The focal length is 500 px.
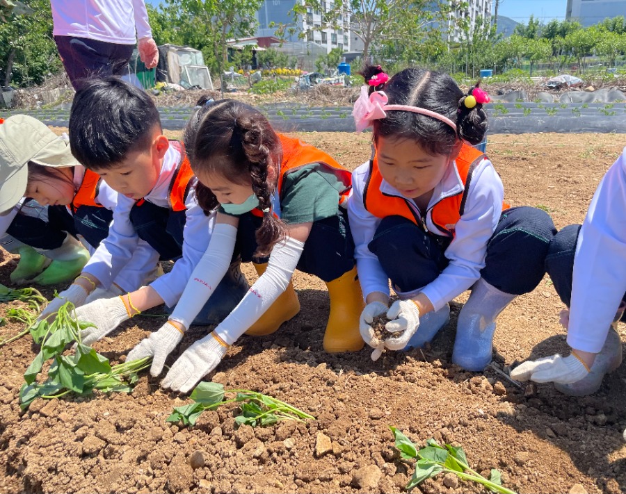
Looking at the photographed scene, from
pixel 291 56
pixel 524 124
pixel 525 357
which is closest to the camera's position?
pixel 525 357

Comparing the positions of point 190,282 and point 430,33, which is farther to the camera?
point 430,33

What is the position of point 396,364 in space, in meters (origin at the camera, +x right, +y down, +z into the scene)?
(0.26, 0.36, 1.54)

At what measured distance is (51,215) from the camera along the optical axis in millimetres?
2430

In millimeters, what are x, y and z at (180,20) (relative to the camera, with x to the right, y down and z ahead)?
(-5872, -10049, 22172)

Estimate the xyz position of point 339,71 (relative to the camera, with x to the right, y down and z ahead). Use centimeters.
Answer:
(144, -943, 2681)

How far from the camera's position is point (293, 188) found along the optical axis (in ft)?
5.31

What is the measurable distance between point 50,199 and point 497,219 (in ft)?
5.66

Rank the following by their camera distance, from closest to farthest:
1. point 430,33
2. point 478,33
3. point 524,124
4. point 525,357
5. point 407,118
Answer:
point 407,118
point 525,357
point 524,124
point 430,33
point 478,33

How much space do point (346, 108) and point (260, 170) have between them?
844 cm

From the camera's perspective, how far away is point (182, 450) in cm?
129

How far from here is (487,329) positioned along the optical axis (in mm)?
1518

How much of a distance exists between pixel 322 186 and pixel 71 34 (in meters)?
1.87

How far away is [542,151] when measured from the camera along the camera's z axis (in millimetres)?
4559

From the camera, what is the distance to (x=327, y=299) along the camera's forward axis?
2123 mm

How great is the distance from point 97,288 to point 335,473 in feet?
4.47

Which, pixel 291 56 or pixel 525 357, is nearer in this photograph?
pixel 525 357

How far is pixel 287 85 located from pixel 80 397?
1498 cm

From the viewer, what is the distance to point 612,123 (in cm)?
591

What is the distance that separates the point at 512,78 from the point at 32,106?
13.6 m

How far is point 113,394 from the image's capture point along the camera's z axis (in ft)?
4.99

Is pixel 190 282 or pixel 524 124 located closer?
pixel 190 282

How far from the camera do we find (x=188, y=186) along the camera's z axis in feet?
5.98
